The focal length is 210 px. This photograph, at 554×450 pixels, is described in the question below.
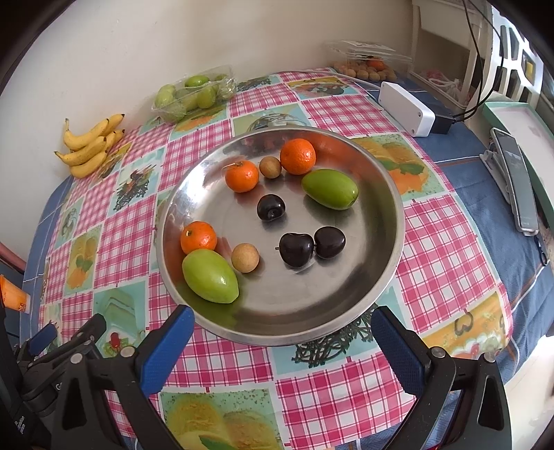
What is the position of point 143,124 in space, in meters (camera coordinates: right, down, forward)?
(-0.359, -0.314, 0.406)

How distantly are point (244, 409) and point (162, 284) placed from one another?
5.84 inches

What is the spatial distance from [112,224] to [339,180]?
0.33m

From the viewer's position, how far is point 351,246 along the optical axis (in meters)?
0.19

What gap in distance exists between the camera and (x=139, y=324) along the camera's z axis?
0.18 m

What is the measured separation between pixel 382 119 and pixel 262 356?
0.35 m

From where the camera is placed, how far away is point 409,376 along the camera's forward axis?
61mm

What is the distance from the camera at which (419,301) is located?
0.504 ft

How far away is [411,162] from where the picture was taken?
0.723 feet

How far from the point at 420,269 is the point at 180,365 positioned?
9.41 inches

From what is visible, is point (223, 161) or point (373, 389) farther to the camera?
point (223, 161)

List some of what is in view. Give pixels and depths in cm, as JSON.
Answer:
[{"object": "small brown fruit", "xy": [245, 257], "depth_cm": 17.4}, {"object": "metal bowl", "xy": [388, 182], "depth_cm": 17.2}, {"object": "green mango", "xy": [210, 276], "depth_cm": 16.0}]

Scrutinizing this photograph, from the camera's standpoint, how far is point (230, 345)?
16.4 cm

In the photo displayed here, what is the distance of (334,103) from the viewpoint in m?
0.30

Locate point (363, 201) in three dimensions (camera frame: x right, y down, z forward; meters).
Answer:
(0.083, -0.043, 0.199)

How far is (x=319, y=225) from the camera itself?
0.661 ft

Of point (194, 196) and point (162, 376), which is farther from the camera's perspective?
point (194, 196)
